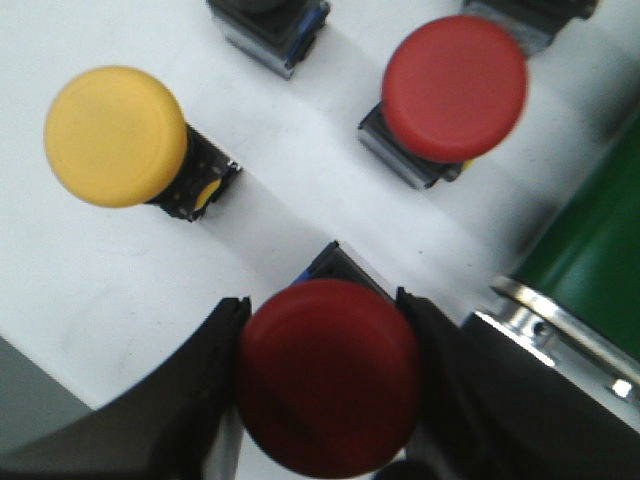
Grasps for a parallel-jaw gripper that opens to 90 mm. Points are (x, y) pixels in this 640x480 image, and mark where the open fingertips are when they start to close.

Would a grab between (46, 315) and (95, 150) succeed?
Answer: No

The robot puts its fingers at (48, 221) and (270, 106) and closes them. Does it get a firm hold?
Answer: Yes

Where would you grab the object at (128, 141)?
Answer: [[119, 239], [188, 64]]

